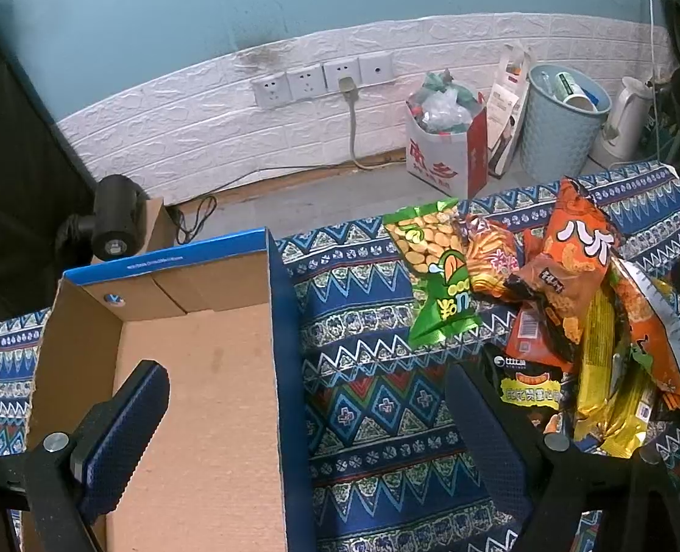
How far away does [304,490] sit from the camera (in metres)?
0.249

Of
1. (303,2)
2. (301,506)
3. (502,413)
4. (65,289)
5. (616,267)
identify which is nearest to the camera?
(502,413)

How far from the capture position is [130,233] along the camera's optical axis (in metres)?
0.772

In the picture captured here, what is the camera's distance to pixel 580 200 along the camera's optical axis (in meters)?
0.311

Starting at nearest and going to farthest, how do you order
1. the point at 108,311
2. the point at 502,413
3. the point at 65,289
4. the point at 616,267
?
the point at 502,413 → the point at 616,267 → the point at 65,289 → the point at 108,311

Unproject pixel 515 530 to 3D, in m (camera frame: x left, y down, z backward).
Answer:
(-0.153, 0.213, -0.235)

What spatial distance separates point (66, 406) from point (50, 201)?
63.8 cm

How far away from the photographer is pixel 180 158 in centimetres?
87.9

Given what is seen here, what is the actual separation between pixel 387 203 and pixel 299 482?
807 mm

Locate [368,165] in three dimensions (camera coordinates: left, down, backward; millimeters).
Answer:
(-83, -309, -1018)

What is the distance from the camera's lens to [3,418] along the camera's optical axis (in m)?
0.327

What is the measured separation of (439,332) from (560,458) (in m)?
0.289

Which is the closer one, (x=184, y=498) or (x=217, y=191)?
(x=184, y=498)

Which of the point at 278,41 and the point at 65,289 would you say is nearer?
the point at 65,289

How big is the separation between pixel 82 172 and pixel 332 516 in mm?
978

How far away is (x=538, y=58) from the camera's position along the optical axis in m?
0.808

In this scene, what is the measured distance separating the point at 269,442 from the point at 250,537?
0.303 feet

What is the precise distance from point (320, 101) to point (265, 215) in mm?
333

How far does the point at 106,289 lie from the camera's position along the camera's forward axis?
334 mm

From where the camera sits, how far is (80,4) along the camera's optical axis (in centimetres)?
47.5

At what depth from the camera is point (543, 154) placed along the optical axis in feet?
2.835

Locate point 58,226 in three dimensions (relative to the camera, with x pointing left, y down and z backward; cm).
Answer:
(65.2, -11.0, -68.7)

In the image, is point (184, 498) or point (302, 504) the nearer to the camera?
point (302, 504)
